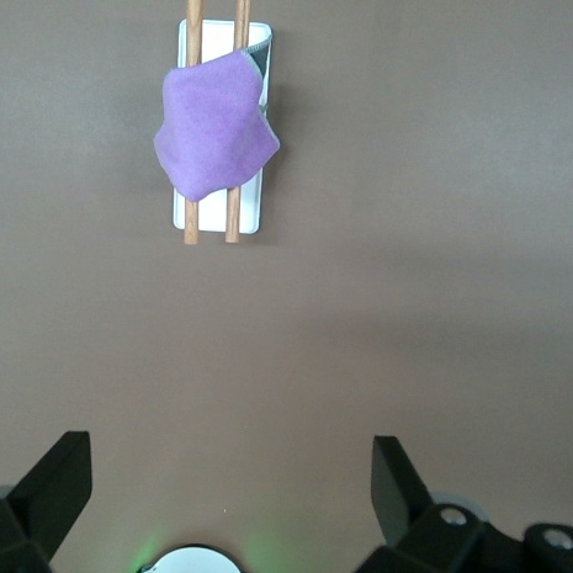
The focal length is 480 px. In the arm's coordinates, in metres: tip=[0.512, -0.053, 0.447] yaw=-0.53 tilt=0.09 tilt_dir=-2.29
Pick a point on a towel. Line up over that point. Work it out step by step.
Towel: at (213, 127)
Going straight down, the gripper lands at: (260, 268)
Error right in the image ≈ -0.038 m
Error up in the image ≈ 0.154 m
Image right, in the arm's axes = (cos(yaw), sin(yaw)) = (cos(-0.53), sin(-0.53)) = (0.863, -0.506)
Image up, in the arm's axes = (-sin(yaw), cos(yaw)) = (0.506, 0.863)
Move = error right × image right + error up × image up = -0.038 × (0.863, -0.506) + 0.154 × (0.506, 0.863) = (0.045, 0.152) m
Goal = tip + move = (0.512, -0.053) + (0.045, 0.152) = (0.557, 0.099) m
Distance to move = √(0.045² + 0.152²) = 0.159 m
Already lined up (within 0.02 m)? 0.159 ≥ 0.02, so no
